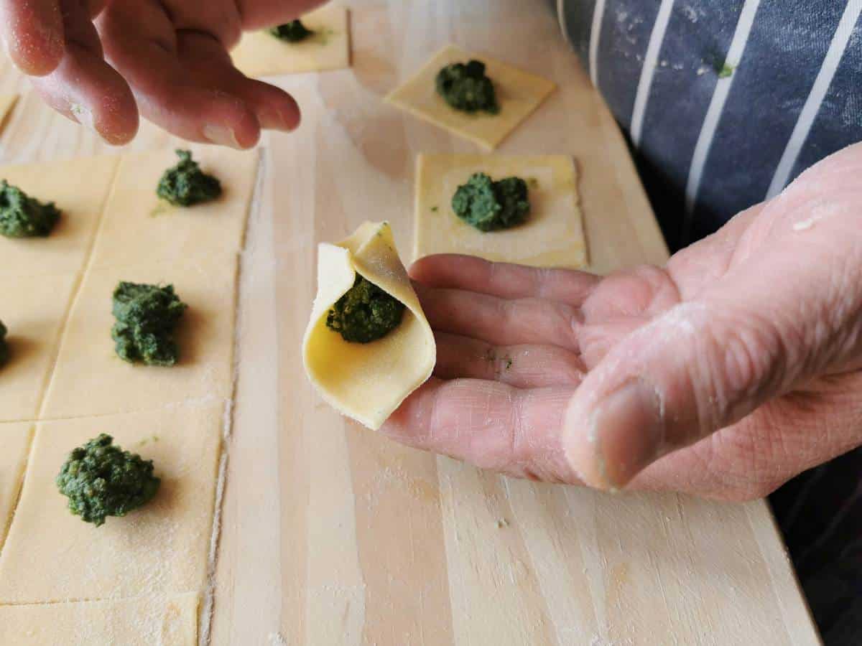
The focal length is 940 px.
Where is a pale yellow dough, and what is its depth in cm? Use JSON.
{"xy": [375, 360], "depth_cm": 30.0}
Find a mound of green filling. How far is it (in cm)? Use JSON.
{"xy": [105, 481], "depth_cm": 28.8}
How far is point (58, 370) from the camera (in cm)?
33.1
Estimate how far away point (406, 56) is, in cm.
44.5
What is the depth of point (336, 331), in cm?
30.3
